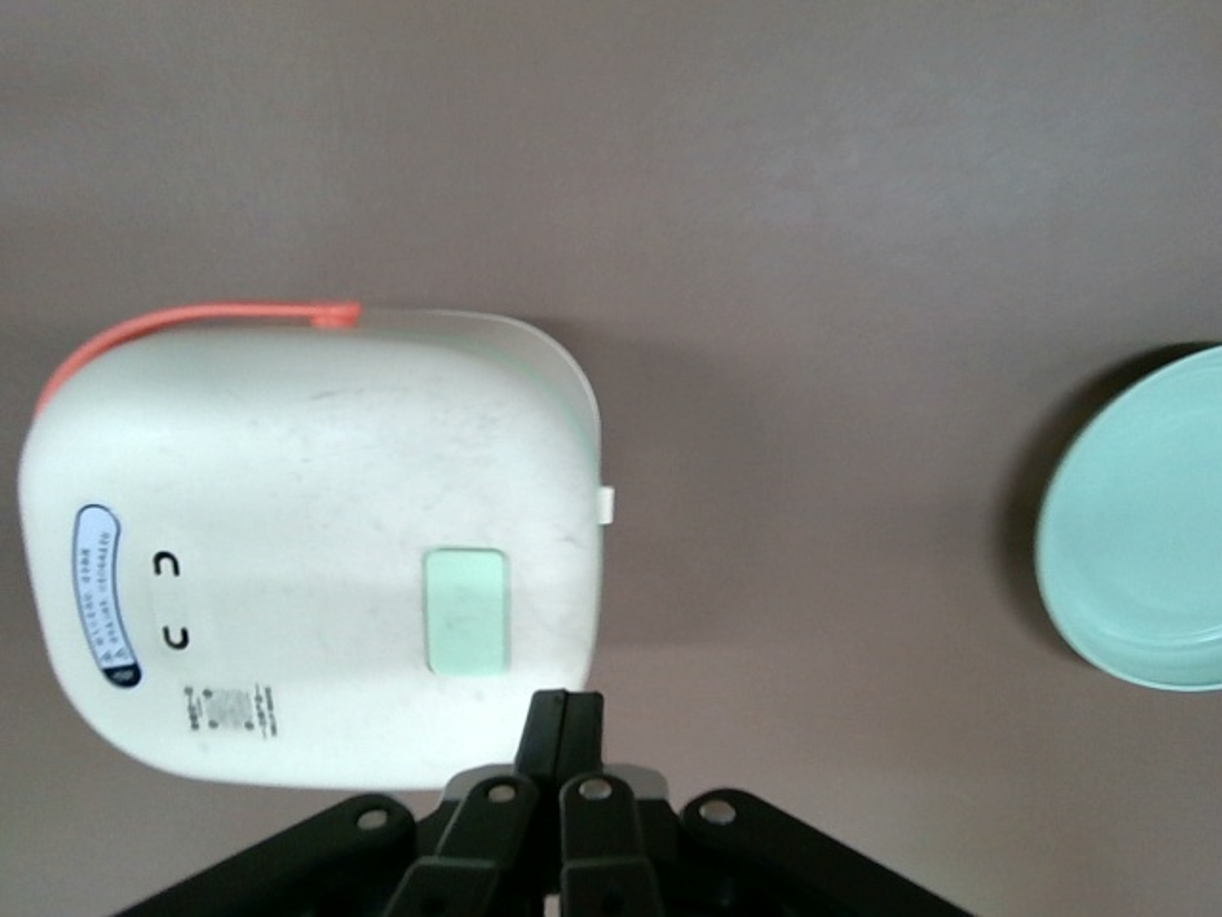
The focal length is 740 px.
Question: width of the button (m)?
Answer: 0.027

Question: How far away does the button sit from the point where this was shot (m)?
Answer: 0.235

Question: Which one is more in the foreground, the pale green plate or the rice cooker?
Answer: rice cooker

